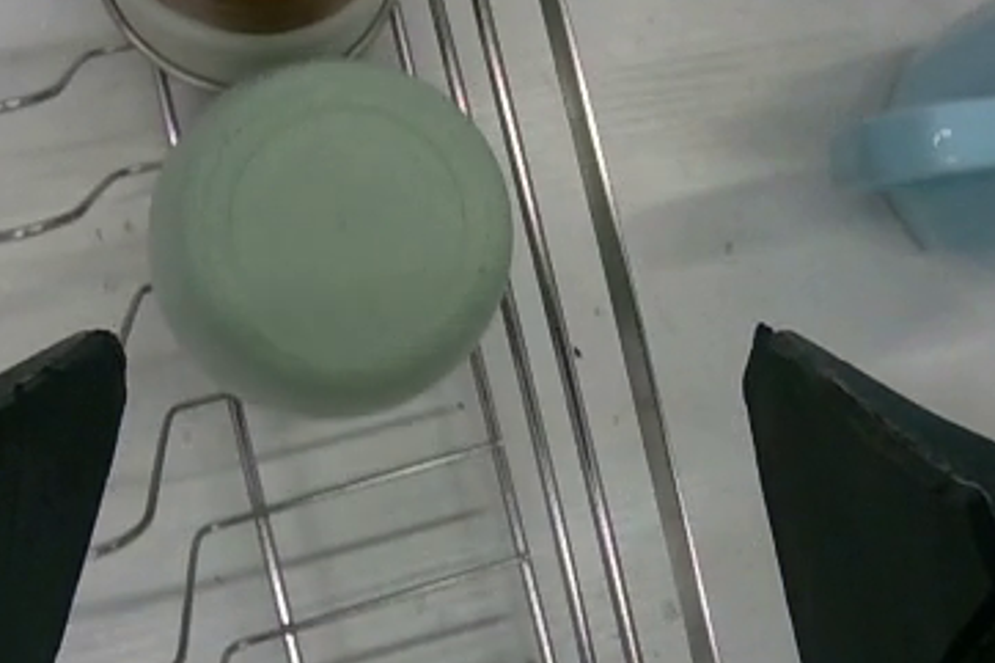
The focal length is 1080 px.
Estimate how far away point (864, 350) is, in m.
0.32
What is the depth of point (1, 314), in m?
0.28
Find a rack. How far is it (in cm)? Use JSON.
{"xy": [441, 570], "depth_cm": 29.6}
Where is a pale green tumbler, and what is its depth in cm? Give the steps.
Location: (331, 215)
Opposite edges: (152, 237), (509, 237)
Size in pixels = 509 - 152 = 357 px
True size ≈ 5.7 cm
Distance from the camera = focal length × true size / size in pixels = 1080 × 5.7 / 357 = 17.2 cm
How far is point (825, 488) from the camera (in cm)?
12.0
